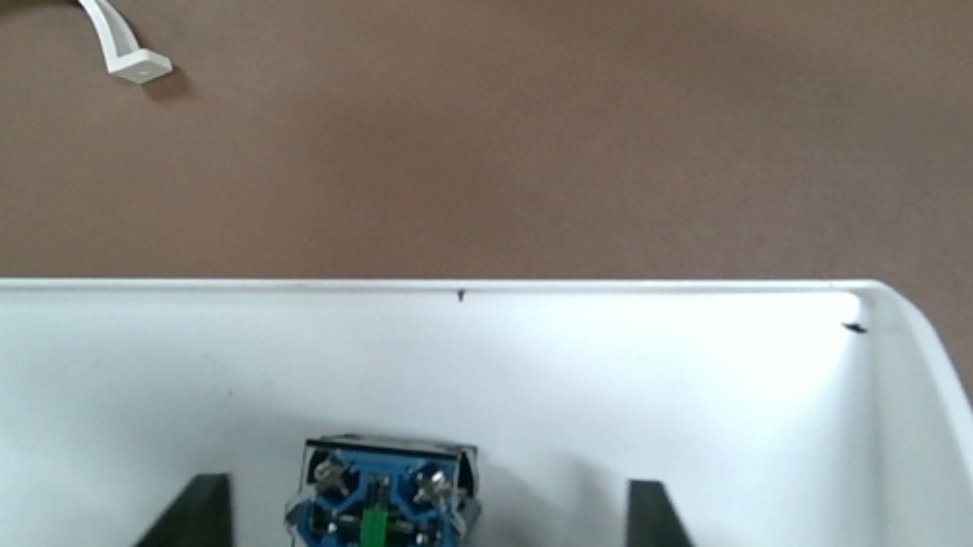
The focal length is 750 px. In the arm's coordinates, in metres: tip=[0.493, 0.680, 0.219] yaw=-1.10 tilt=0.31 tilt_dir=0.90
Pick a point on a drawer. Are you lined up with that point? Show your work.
Drawer: pixel (57, 402)
Spot straight below the gripper: (436, 501)
Gap right in the image ~ -0.109 m
Gap up in the image ~ 0.020 m
Image right, in the arm's axes = (cos(yaw), sin(yaw)) = (cos(-1.10), sin(-1.10)) = (0.454, -0.891)
Image up, in the arm's axes = (-sin(yaw), cos(yaw)) = (0.891, 0.454)
Move = gap right * image right + gap up * image up = -0.109 * (0.454, -0.891) + 0.020 * (0.891, 0.454) = (-0.032, 0.106) m
Goal = tip + move = (0.493, 0.680) + (-0.032, 0.106) = (0.461, 0.786) m
Distance to move = sqrt((-0.032)**2 + 0.106**2) = 0.111 m
Lined up (within 0.02 m)? 0.111 >= 0.02, so no
